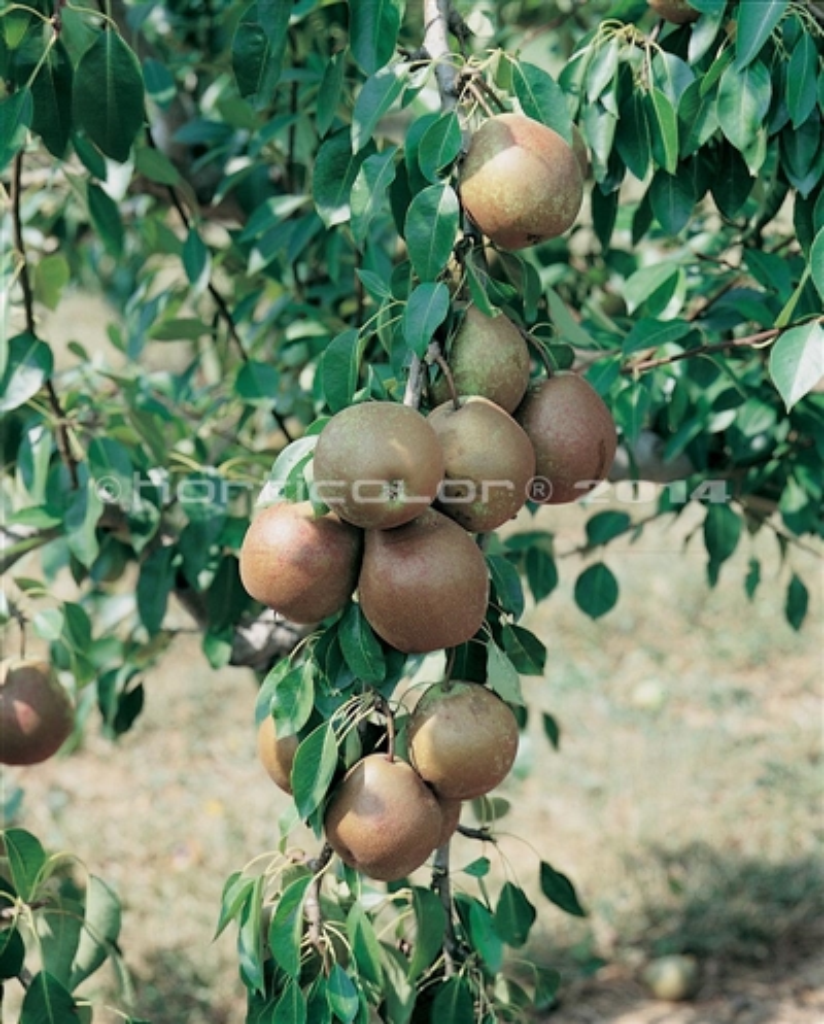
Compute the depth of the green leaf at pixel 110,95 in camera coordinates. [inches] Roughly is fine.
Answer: 47 inches
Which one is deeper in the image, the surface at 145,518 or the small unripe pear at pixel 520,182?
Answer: the surface at 145,518
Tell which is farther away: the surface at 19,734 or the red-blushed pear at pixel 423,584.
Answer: the surface at 19,734
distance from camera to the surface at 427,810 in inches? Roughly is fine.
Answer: 42 inches
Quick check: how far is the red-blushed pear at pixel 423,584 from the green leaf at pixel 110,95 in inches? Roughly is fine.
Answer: 15 inches
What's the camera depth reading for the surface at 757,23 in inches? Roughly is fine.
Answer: 43 inches
